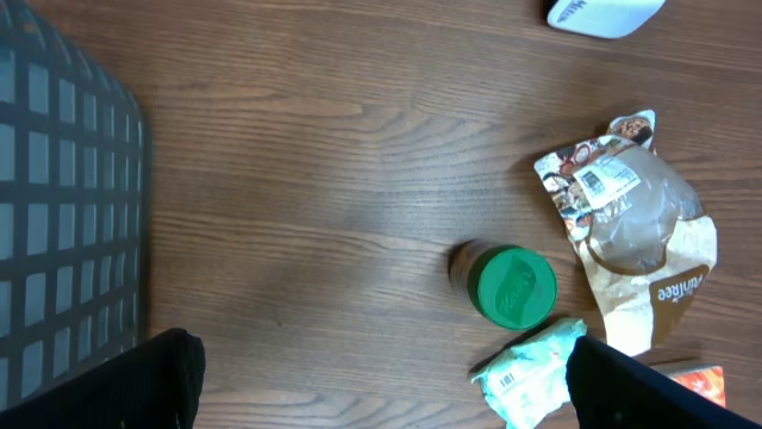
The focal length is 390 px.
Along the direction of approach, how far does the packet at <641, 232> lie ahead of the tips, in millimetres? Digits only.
245

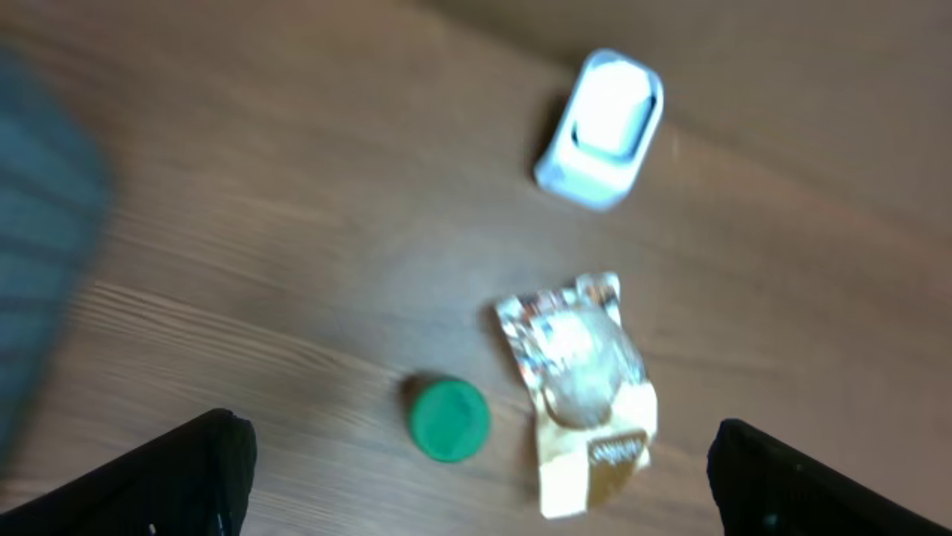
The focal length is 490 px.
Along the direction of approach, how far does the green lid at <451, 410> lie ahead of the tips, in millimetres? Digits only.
231

